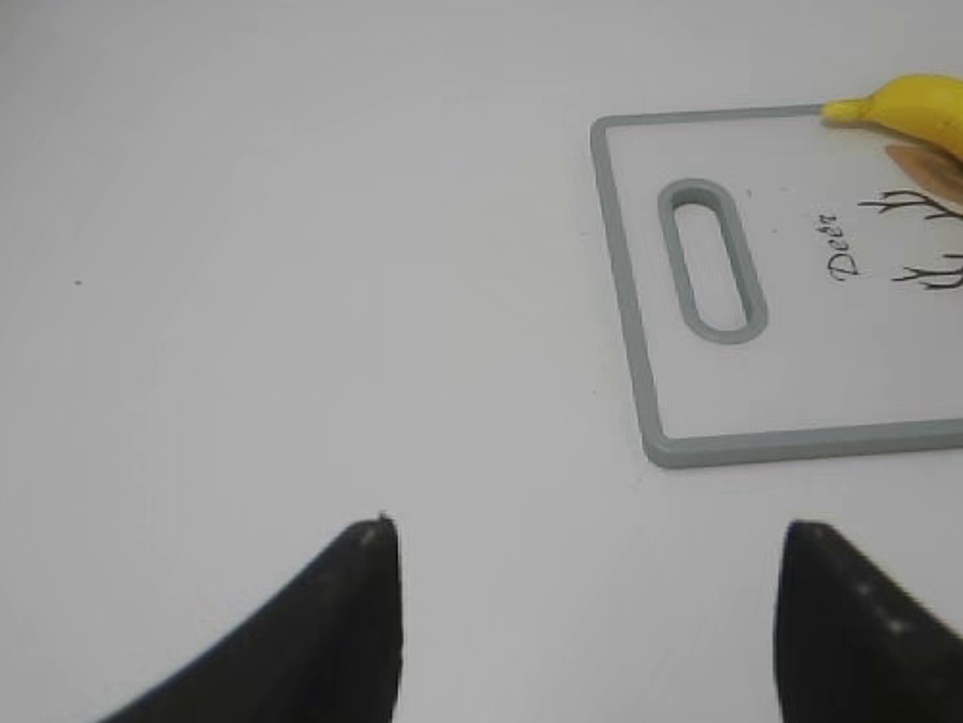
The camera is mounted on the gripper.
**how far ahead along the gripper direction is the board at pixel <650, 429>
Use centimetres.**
25.9

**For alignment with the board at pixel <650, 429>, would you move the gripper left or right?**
right

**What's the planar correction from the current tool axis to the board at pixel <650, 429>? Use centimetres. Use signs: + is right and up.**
3.0, -10.1

